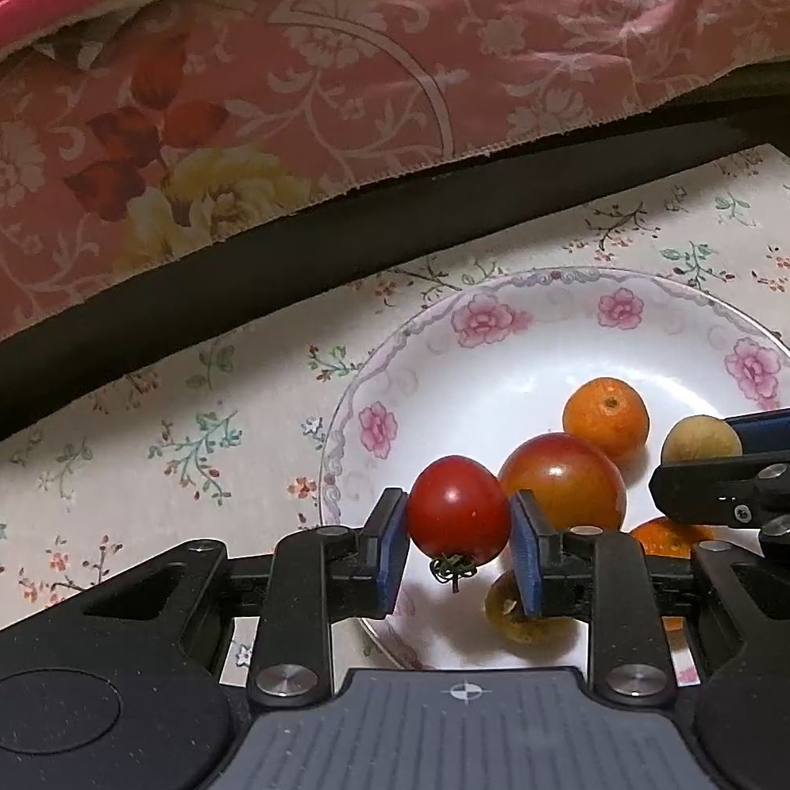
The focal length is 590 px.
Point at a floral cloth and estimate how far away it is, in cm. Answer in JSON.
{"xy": [209, 441], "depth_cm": 23.5}
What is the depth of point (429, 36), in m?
0.236
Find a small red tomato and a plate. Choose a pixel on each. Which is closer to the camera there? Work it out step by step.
Small red tomato: at (456, 510), depth ~ 13.5 cm
Plate: at (482, 370), depth ~ 23.3 cm
Comparison: 13.5 < 23.3
Closer: small red tomato
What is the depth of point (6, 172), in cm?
19.1
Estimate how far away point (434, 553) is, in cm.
13.7
